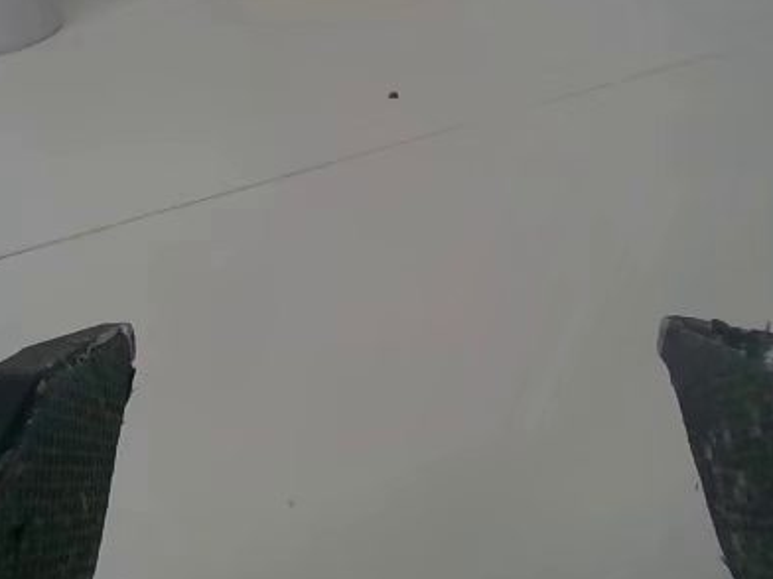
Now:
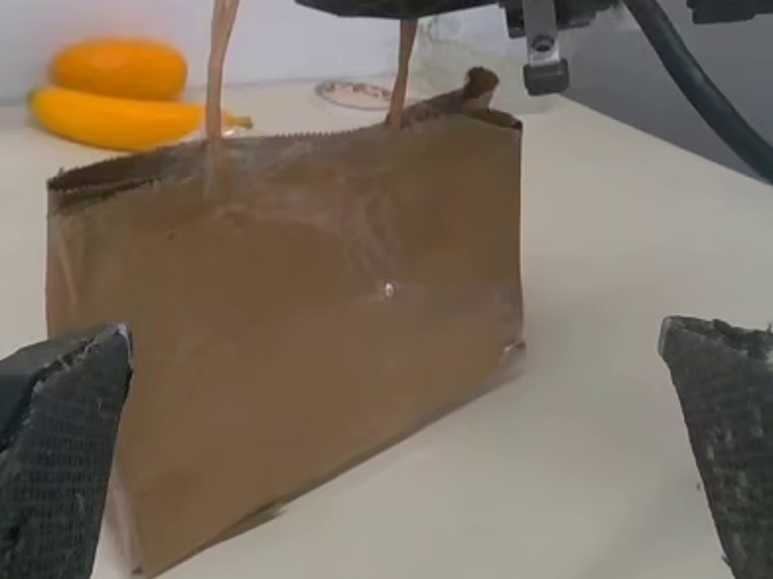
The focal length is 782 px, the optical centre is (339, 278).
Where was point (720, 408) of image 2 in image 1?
on the gripper
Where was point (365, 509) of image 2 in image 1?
[633, 254]
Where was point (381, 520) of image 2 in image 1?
[656, 266]
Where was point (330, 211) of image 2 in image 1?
moved
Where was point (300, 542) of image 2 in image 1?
[547, 290]
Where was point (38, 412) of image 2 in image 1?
on the gripper
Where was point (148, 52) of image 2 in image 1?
out of view
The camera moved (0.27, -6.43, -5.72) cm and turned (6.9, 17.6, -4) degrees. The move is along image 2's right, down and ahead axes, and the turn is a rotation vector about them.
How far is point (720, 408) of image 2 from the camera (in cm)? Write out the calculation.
Match in image 1: it moves with the camera, so can't triangulate
Estimated depth ≈ 8.9 cm
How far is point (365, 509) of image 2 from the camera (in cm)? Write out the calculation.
Match in image 1: (633, 254)
Lens distortion: small
With the camera's turn undone = (633, 254) rotated by (-6.9, -17.6, 4) degrees = (378, 359)
Disparity in y = 359 - 509 = -150 px
Pixels from centre = 359 - 278 = 81 px
Depth = (focal length · move down - pixels from centre · move ahead) / disparity = (782 · (-6.43) - 81 · (-5.72)) / (-150) = (-5028.26 - (-463.32)) / (-150) = -4564.94 / (-150) = 30.4 cm
